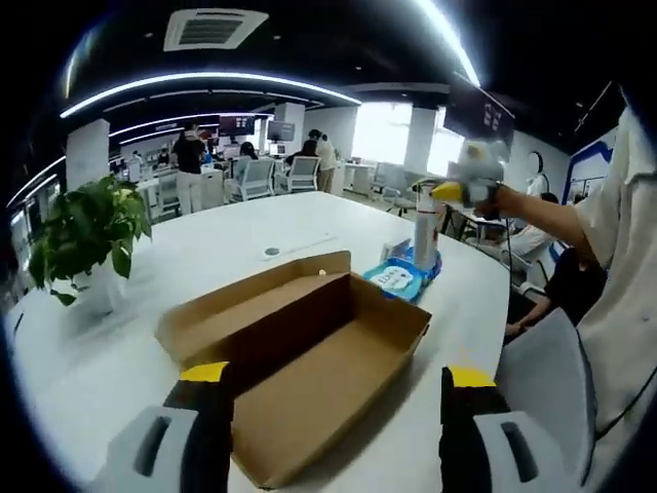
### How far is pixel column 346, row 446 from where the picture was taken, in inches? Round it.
8 in

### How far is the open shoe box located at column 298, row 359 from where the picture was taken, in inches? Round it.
12 in

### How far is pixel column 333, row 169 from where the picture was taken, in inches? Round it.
130 in

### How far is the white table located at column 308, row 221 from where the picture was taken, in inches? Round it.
32 in

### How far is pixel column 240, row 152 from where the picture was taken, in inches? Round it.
89 in

